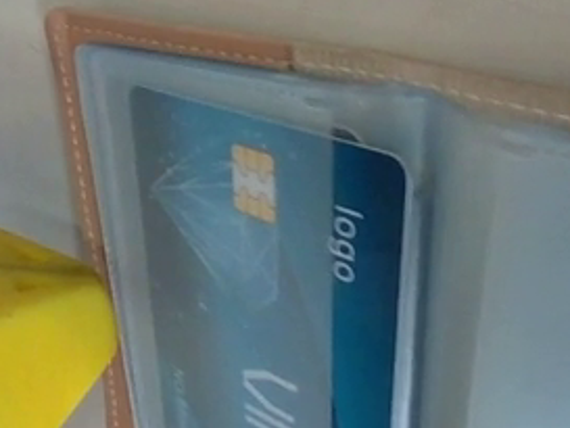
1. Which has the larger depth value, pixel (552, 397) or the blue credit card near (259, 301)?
The blue credit card near (259, 301)
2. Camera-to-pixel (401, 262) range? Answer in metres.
~0.107 metres
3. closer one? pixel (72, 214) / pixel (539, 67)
Pixel (539, 67)
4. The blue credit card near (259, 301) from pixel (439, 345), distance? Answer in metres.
~0.032 metres
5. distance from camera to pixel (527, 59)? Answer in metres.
~0.097 metres
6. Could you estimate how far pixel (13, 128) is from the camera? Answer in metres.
~0.186 metres
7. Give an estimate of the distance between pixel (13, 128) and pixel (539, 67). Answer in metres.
~0.128 metres
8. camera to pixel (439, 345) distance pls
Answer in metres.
~0.106 metres
